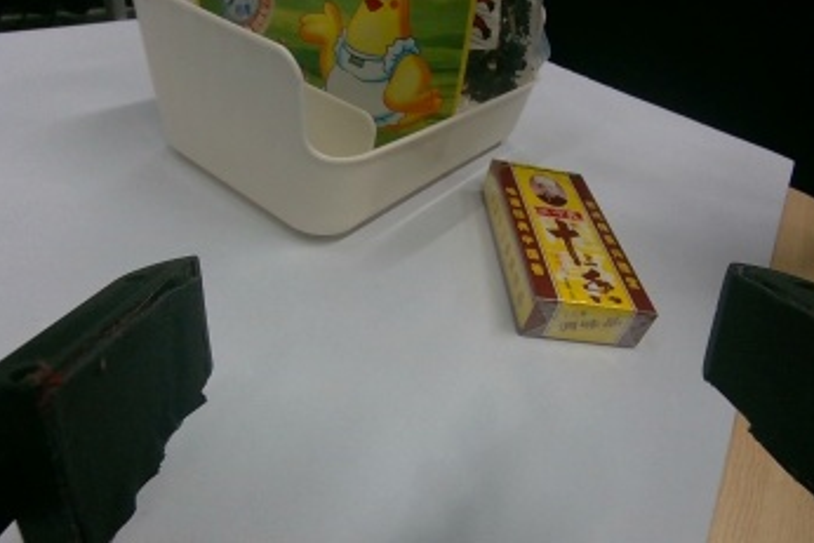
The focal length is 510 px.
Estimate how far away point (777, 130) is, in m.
0.579
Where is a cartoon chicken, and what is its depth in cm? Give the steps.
Position in the image: (372, 64)
Edge pixels: (321, 69), (414, 45)
Size in pixels = √((414 − 321)² + (69 − 45)²) = 96 px
True size ≈ 4.7 cm
Distance = focal length × true size / size in pixels = 510 × 4.7 / 96 = 25.0 cm
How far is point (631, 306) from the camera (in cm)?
22.4
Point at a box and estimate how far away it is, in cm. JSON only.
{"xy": [579, 302], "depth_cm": 21.9}
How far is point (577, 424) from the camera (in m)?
0.199
